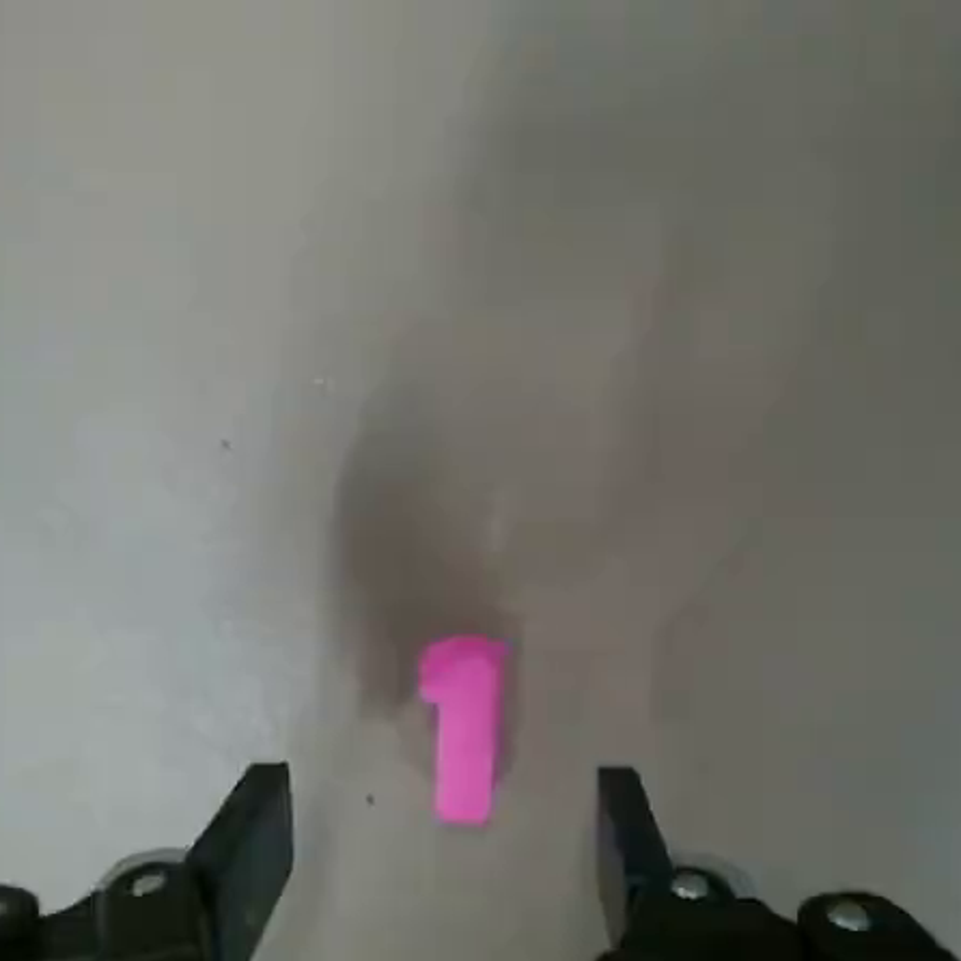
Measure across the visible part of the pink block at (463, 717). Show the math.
True span ≈ 3.9 cm
Edge pixels: (463, 636), (463, 824)
Apparent span = 824 − 636 = 188 px
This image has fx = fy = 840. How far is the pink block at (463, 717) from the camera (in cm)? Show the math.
Distance from the camera = focal length × true span / apparent span = 840 × 3.9 / 188 = 17.4 cm
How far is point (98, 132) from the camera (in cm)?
16.3
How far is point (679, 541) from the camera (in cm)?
17.1
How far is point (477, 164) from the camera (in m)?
0.160
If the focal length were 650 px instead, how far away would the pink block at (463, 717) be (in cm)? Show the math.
Distance from the camera = focal length × true span / apparent span = 650 × 3.9 / 188 = 13.5 cm
